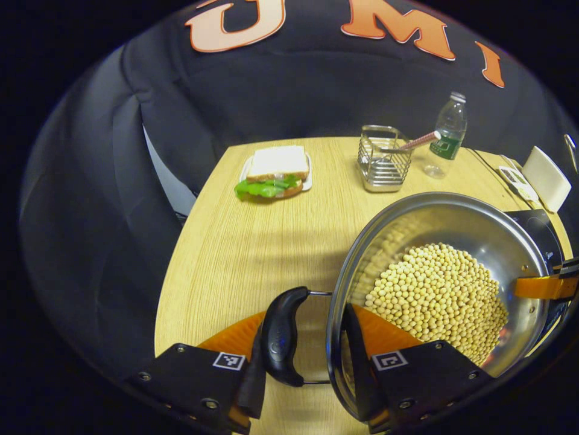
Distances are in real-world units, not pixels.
I'm wondering how far pixel [343, 312] is from pixel [268, 95]. A rough figure will do.
547 mm.

Work out which of pixel [343, 312] and pixel [142, 258] is closer to the camera.
Pixel [343, 312].

how far apart pixel [416, 184] and pixel [313, 89]
A rough figure will do.
367 mm.

Does pixel [416, 184] appear closer to the camera than pixel [268, 95] in this picture?
Yes.

